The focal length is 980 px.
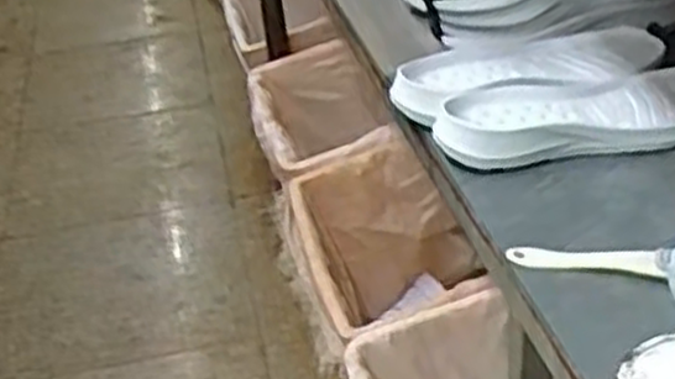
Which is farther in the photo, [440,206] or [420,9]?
[440,206]

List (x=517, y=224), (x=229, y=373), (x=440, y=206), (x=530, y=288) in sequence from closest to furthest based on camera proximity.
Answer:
1. (x=530, y=288)
2. (x=517, y=224)
3. (x=440, y=206)
4. (x=229, y=373)

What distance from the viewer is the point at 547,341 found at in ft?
2.39

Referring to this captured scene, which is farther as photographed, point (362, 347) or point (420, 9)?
point (362, 347)

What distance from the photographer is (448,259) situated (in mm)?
1851

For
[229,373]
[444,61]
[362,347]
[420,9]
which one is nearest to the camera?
[444,61]

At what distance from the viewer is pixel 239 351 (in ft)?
7.23

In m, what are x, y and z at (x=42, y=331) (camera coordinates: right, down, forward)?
(-0.682, 0.331, 2.289)

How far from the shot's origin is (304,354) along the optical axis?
2233 millimetres

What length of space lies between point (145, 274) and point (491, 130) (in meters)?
1.74

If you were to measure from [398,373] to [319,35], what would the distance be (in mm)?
1077

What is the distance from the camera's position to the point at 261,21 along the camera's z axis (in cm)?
233.1

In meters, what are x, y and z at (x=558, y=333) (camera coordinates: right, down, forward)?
(0.162, 0.106, 0.706)

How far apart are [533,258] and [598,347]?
0.367 feet

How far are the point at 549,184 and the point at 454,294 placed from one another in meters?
0.56

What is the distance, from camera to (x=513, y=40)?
1.06 metres

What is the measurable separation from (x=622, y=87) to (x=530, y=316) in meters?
0.33

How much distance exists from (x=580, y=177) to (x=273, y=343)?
1469 millimetres

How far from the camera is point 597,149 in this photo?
88.9 centimetres

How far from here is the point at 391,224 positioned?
1.81 m

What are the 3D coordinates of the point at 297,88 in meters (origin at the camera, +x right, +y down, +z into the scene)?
(-0.086, -0.220, 2.176)

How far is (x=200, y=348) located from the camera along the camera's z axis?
2.19 metres

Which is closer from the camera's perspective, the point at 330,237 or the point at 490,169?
the point at 490,169
